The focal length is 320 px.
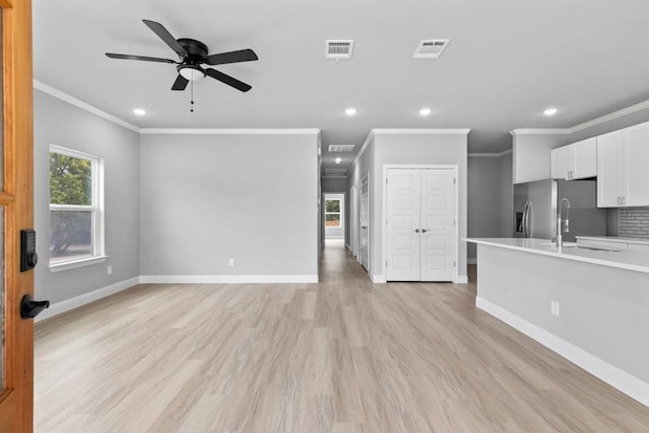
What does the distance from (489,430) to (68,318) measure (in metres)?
4.38

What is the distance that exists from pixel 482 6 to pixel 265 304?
385 cm

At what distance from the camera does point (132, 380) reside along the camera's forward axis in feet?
7.72

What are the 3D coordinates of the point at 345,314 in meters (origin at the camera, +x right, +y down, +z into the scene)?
(0.25, 1.18, 3.89)

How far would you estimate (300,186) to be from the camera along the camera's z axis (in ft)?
18.5

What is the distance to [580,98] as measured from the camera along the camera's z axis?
4.11 metres

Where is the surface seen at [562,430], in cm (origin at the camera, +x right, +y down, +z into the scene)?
(133, 119, 180)

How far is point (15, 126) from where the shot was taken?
0.90 metres

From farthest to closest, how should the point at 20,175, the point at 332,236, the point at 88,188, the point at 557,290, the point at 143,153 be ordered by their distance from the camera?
the point at 332,236 > the point at 143,153 > the point at 88,188 > the point at 557,290 > the point at 20,175

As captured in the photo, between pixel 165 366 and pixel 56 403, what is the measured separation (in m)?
0.67

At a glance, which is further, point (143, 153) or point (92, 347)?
point (143, 153)

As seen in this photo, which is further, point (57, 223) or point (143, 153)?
point (143, 153)

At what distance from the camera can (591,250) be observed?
9.35ft

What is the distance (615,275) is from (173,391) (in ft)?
10.5

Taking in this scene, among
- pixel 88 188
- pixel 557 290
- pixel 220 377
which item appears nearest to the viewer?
pixel 220 377

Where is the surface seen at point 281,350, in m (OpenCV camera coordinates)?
(-0.38, 1.19, 2.84)

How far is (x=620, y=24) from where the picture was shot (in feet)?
8.28

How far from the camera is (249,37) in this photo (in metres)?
2.71

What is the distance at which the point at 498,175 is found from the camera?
772cm

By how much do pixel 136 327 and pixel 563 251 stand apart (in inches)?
165

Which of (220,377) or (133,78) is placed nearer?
(220,377)

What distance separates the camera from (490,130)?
567 centimetres

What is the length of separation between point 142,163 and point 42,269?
2.45 m
